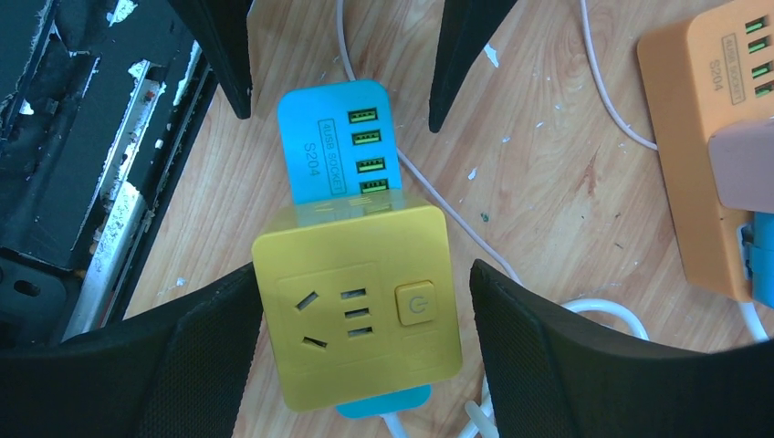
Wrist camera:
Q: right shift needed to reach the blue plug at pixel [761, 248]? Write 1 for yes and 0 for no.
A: 1
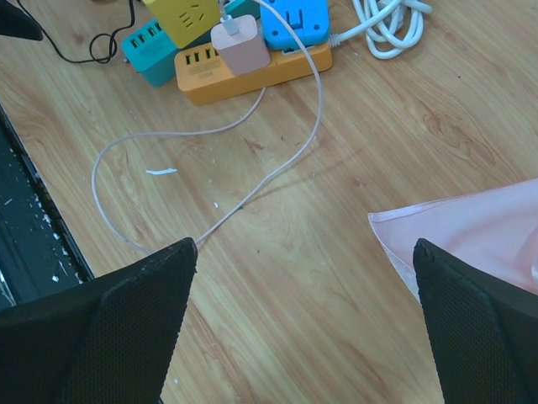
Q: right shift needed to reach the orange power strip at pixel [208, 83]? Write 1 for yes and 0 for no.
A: 0
